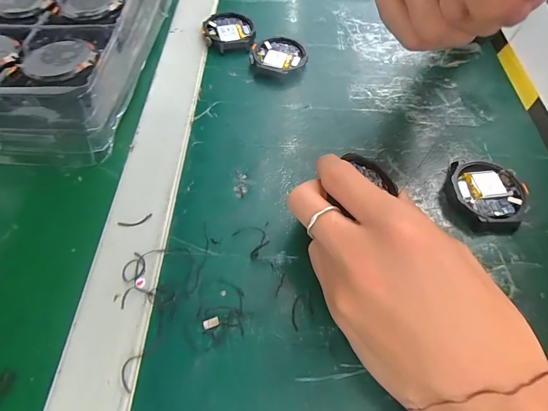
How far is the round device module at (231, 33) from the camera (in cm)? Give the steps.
Edge pixels: (202, 32), (255, 32)
True size ≈ 5.1 cm
Size in pixels = 255 - 202 = 53 px
Focal length ≈ 320 px
Distance from the camera = focal length * true size / size in pixels = 320 * 5.1 / 53 = 30.8 cm
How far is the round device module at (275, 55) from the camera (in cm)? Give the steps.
Edge pixels: (250, 48), (306, 60)
True size ≈ 5.2 cm
Size in pixels = sqrt((306 - 250)^2 + (60 - 48)^2) = 57 px
Distance from the camera = focal length * true size / size in pixels = 320 * 5.2 / 57 = 29.2 cm
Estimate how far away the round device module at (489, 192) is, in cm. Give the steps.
Edge pixels: (453, 190), (528, 190)
True size ≈ 5.2 cm
Size in pixels = 528 - 453 = 75 px
Distance from the camera = focal length * true size / size in pixels = 320 * 5.2 / 75 = 22.2 cm
